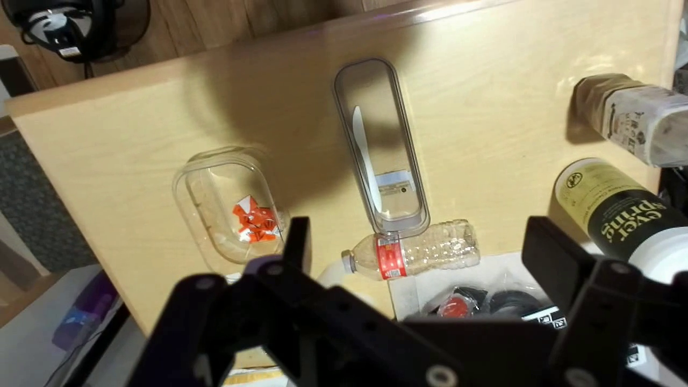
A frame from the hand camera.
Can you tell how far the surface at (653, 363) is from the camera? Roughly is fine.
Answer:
About 69 centimeters
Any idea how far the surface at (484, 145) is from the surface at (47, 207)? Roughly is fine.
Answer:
About 104 centimeters
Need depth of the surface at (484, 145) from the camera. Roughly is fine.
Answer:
About 54 centimeters
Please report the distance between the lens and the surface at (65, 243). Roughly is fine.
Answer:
About 104 centimeters
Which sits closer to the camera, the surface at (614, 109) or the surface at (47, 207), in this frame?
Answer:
The surface at (614, 109)
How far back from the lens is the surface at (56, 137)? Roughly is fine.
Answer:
About 58 centimeters
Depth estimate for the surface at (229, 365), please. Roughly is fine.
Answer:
About 11 centimeters
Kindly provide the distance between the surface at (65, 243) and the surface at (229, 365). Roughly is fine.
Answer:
About 117 centimeters
